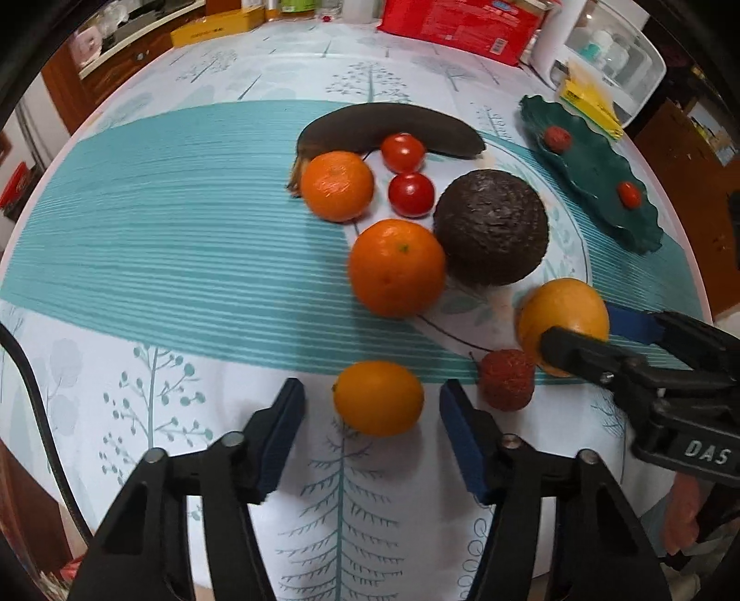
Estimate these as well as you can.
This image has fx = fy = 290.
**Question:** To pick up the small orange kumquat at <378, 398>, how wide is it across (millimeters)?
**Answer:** Close to 36 millimeters.

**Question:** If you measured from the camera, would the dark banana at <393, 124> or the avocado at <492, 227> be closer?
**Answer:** The avocado is closer.

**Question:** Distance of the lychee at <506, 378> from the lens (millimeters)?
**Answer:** Depth: 113 millimeters.

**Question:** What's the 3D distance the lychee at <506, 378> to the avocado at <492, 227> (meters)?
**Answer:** approx 0.066 meters

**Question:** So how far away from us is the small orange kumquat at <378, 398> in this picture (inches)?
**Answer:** The small orange kumquat at <378, 398> sits about 4.0 inches away.

